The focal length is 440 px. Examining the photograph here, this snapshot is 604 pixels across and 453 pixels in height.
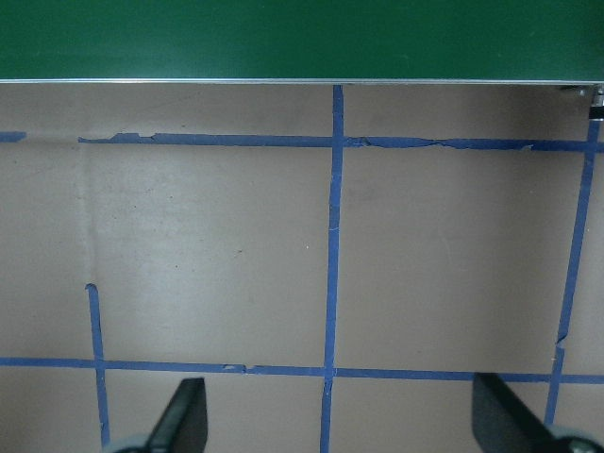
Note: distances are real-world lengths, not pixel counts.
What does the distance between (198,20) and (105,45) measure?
7.6 cm

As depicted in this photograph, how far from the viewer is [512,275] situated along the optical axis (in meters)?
0.440

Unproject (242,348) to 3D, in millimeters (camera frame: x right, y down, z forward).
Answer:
(-66, 130, 465)

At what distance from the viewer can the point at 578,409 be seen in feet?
1.537

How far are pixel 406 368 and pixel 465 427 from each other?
0.097 metres

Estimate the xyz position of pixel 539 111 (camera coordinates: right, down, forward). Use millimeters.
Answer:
(219, -107, 408)

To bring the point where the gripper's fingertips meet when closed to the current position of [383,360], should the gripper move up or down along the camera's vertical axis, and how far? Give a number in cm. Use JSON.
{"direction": "down", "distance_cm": 8.4}

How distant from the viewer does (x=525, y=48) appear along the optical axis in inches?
13.04

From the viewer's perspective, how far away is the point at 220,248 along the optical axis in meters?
0.443

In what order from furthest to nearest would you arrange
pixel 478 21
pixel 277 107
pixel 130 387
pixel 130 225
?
pixel 130 387, pixel 130 225, pixel 277 107, pixel 478 21

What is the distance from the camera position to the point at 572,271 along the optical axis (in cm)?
43.8

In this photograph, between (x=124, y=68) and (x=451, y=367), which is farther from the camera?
(x=451, y=367)

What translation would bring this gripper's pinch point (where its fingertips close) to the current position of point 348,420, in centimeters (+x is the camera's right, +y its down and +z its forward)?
(3.7, 15.4, 31.9)

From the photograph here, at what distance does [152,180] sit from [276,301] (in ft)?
0.567

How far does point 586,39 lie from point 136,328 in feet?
1.585

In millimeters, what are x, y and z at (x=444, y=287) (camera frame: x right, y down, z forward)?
(142, 62, 445)

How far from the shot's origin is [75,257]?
1.474ft

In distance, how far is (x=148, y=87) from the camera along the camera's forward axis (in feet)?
1.354

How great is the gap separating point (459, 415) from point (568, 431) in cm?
12.2

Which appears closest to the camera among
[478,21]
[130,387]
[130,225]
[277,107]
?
[478,21]

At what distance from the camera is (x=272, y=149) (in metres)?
0.422

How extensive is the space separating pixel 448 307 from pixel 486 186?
0.417ft

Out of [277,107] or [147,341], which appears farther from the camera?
[147,341]

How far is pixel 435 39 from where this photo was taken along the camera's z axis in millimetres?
332

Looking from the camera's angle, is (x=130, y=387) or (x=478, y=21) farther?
(x=130, y=387)

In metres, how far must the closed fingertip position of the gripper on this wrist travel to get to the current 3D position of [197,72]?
0.269

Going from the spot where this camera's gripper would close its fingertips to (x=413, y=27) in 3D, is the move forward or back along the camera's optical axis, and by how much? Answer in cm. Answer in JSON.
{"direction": "forward", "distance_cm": 17.1}
